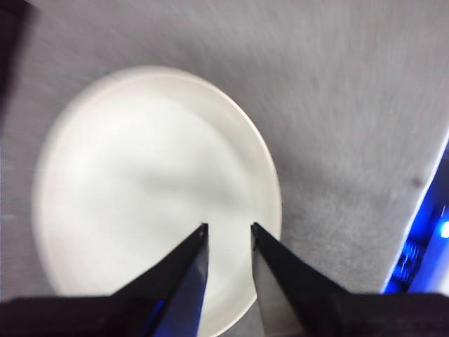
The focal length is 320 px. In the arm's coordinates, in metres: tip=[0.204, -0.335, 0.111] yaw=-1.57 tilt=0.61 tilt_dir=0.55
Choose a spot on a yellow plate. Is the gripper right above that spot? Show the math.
Yellow plate: pixel (141, 190)
Where the gripper would land: (274, 226)
Gap right in the picture ≈ -0.110 m
Gap up in the picture ≈ 0.028 m
Picture right, in the arm's axes = (cos(yaw), sin(yaw)) = (cos(-1.57), sin(-1.57)) = (0.001, -1.000)
Picture up, in the arm's axes = (-sin(yaw), cos(yaw)) = (1.000, 0.001)
Move = gap right · picture right + gap up · picture up = -0.110 · (0.001, -1.000) + 0.028 · (1.000, 0.001) = (0.028, 0.110) m
Target = tip + move = (0.204, -0.335) + (0.028, 0.110) = (0.232, -0.225) m
Distance to move = √(0.028² + 0.110²) = 0.114 m
Lined up (within 0.02 m)? 0.114 ≥ 0.02, so no
